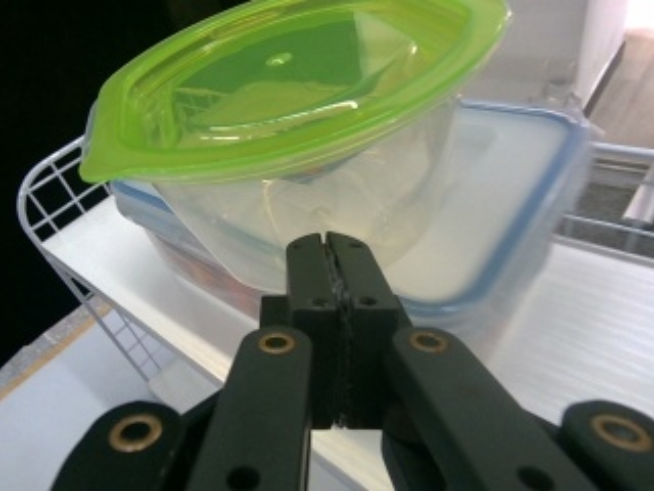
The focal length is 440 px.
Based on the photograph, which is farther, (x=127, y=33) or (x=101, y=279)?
(x=127, y=33)

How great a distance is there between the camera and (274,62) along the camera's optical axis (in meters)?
0.229

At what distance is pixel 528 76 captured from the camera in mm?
1712

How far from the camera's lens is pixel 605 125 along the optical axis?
5.626 ft

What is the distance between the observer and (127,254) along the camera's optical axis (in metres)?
0.287

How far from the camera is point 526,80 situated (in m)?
1.722

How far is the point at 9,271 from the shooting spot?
1.124 meters

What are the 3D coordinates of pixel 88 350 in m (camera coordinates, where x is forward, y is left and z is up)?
(0.497, 0.281, -0.125)

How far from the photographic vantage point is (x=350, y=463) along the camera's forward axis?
0.533ft

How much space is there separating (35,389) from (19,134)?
32.84 inches

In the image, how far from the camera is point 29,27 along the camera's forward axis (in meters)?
0.970

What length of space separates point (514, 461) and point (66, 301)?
1522 millimetres

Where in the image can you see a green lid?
[303,123]

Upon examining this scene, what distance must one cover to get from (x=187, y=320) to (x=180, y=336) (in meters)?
0.010

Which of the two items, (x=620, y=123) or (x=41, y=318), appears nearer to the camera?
(x=41, y=318)

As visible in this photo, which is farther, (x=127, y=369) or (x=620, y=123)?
(x=620, y=123)

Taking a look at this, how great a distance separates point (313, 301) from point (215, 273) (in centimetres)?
14.2

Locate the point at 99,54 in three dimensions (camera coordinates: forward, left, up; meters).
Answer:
(1.116, 0.602, 0.506)
